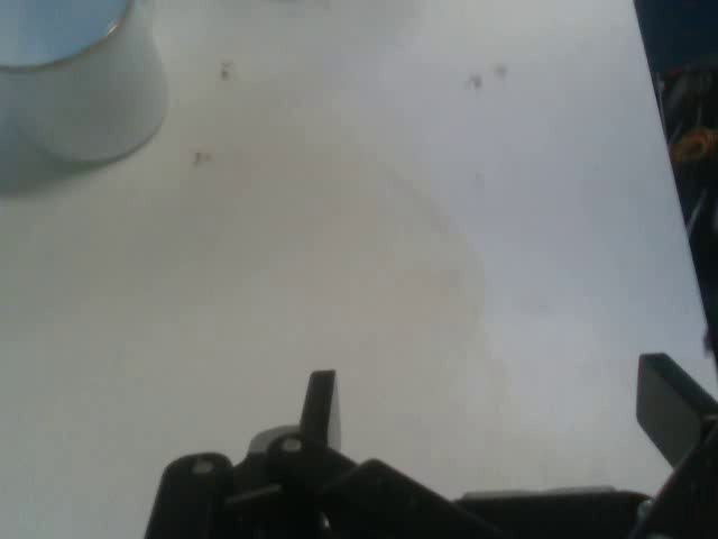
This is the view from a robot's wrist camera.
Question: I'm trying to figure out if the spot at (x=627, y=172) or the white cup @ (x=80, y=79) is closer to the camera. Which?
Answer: white cup @ (x=80, y=79)

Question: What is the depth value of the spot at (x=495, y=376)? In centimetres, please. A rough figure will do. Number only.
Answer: 40

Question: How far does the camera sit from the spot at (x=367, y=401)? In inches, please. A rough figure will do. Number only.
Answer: 15

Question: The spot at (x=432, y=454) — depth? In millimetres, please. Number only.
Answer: 377

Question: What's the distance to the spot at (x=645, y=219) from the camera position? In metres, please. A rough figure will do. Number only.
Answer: 0.44

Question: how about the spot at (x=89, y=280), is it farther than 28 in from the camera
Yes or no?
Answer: no

